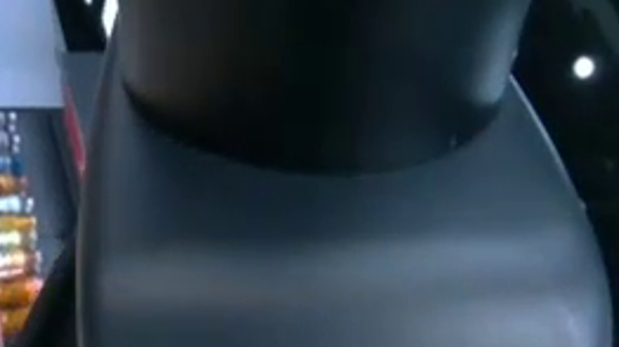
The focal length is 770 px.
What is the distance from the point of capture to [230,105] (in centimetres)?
5.8

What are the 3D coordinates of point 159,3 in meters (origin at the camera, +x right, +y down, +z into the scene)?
(-0.011, -0.012, 0.058)

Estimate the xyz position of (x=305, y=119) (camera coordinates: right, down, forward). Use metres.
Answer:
(0.000, -0.004, 0.057)

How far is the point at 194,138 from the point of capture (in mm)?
60

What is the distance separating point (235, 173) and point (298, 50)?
10mm

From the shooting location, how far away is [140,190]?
2.25 inches

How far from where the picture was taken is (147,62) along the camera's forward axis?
0.060 metres

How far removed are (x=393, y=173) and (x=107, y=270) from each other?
2.3 cm

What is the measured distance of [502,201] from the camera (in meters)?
0.061

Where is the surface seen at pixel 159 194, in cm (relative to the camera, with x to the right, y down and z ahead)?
(-1.1, 0.2, 5.7)

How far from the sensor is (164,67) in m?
0.059

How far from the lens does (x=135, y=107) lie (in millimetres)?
64

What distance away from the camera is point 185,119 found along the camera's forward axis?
60 mm

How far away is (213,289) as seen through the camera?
5.5 centimetres
